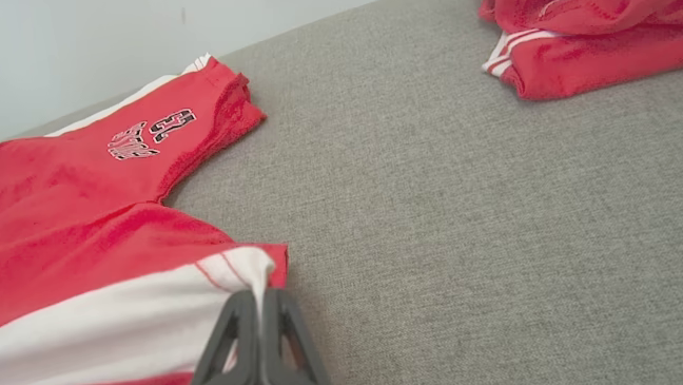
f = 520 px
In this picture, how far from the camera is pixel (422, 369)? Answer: 184 mm.
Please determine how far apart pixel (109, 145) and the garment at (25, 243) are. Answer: 103 mm.
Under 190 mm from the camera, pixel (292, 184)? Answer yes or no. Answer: No.
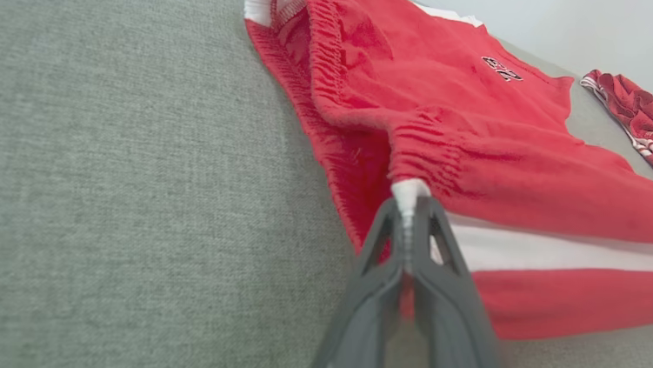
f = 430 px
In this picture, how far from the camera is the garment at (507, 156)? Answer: 137 mm.
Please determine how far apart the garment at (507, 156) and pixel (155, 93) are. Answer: 137 mm.
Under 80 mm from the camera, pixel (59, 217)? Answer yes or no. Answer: No.
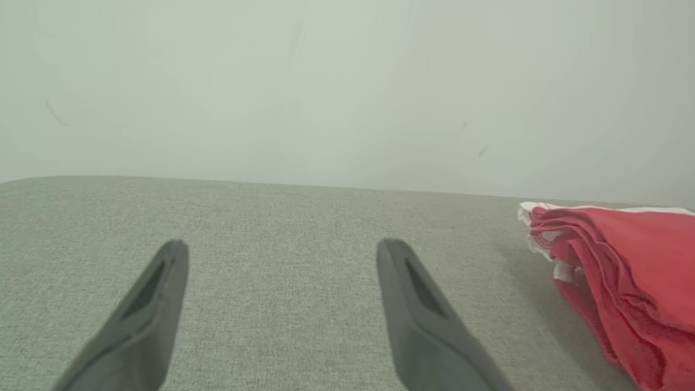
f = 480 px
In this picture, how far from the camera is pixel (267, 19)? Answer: 597 mm.
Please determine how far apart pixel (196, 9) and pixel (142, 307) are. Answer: 579 mm.
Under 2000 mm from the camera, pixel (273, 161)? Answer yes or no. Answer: Yes.
